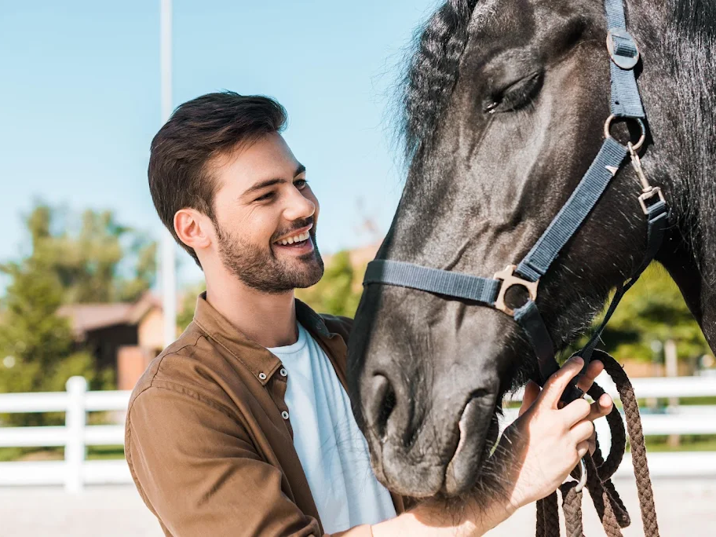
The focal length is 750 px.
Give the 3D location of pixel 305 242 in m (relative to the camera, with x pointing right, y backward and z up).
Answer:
(-0.15, -2.13, 0.07)

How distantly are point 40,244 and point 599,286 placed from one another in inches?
2109

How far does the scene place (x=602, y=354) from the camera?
181cm

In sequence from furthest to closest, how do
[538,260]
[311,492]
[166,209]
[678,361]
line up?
[678,361], [166,209], [311,492], [538,260]

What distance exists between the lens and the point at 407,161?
172 cm

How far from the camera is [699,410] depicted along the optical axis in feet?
57.1

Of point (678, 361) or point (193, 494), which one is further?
point (678, 361)

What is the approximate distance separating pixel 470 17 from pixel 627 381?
92 centimetres

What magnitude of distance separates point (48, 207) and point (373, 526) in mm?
58551

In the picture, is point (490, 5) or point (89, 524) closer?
point (490, 5)

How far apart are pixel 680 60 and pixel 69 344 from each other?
25.2 m

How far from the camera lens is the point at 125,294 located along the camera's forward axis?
56.8 meters

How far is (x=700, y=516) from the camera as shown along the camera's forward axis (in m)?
6.55

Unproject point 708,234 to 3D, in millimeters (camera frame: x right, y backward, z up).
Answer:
(751, -1605, 73)

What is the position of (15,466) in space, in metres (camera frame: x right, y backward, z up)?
(-4.16, -9.06, -2.40)

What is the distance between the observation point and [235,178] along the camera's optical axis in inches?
79.9

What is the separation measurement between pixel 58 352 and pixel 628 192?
2465 centimetres

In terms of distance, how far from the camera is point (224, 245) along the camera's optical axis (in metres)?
2.08

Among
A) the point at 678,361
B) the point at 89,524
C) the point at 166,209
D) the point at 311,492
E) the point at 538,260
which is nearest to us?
the point at 538,260

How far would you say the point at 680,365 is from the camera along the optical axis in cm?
2827

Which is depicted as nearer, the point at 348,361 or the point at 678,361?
the point at 348,361

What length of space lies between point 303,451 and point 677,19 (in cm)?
133

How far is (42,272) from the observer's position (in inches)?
1185
